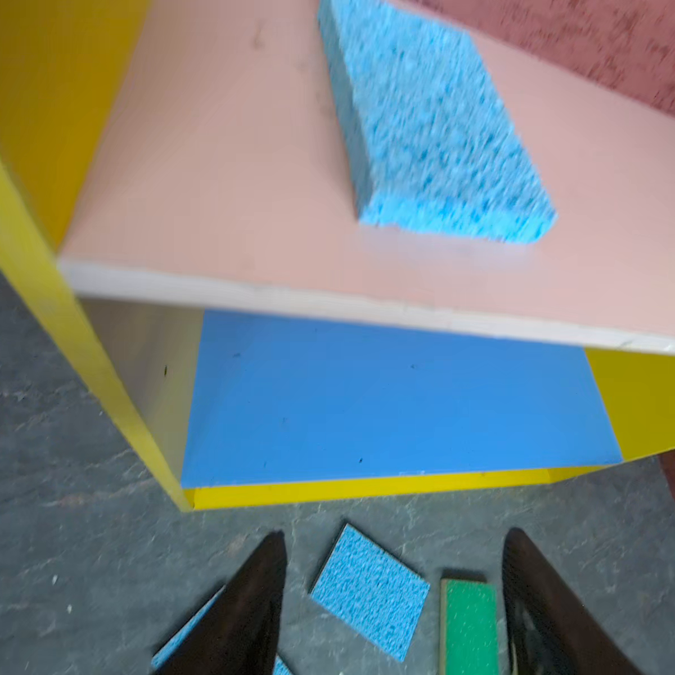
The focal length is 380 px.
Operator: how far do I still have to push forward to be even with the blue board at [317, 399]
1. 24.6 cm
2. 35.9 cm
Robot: 1
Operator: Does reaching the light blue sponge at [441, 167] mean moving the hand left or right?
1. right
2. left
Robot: 1
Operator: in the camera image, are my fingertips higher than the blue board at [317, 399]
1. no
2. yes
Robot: 1
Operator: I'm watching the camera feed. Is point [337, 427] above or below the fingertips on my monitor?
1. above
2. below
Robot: 1
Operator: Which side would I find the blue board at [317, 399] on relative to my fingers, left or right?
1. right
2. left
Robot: 2
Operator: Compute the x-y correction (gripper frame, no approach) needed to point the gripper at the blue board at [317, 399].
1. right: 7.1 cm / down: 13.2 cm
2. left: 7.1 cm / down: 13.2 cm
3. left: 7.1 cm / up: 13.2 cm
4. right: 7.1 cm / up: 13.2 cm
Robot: 2
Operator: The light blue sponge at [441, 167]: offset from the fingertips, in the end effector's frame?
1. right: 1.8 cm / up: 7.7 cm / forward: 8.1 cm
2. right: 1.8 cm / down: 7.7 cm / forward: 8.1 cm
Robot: 1
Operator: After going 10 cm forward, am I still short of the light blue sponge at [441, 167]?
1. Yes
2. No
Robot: 2
